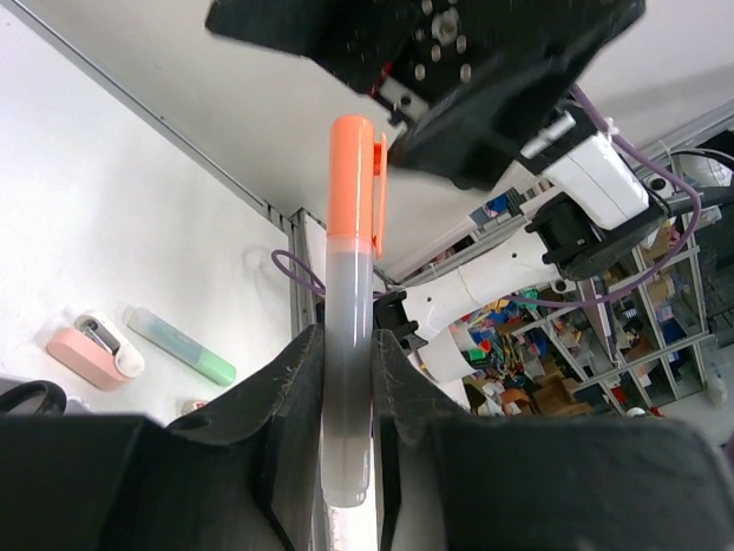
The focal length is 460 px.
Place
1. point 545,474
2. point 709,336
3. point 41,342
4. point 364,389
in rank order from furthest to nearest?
point 709,336, point 41,342, point 364,389, point 545,474

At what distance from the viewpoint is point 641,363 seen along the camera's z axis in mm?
3679

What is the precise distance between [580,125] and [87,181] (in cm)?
44.6

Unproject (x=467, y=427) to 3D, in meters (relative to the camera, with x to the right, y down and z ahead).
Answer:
(0.007, 0.011, 0.034)

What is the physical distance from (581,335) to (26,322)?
3817 millimetres

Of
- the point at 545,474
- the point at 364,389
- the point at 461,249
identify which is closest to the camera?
the point at 545,474

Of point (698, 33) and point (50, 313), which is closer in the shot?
point (50, 313)

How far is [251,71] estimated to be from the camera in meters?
0.681

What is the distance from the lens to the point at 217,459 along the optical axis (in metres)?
0.045

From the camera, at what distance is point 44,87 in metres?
0.462

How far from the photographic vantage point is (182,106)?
27.25 inches

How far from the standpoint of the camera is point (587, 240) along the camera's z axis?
1.706 ft

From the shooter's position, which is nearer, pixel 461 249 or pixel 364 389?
pixel 364 389

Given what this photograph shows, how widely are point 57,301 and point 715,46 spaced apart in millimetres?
953

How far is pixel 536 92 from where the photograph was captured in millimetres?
183

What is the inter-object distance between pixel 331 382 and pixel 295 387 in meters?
0.037

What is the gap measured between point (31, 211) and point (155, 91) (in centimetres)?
35.3

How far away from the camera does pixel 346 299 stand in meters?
0.133

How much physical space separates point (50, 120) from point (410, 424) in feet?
1.712

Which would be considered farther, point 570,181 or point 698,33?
point 698,33

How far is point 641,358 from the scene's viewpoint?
3620mm

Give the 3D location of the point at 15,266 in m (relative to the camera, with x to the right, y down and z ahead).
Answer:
(-0.270, -0.007, 0.349)

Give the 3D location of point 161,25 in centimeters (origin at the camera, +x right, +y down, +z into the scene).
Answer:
(-27.6, -33.5, 61.5)
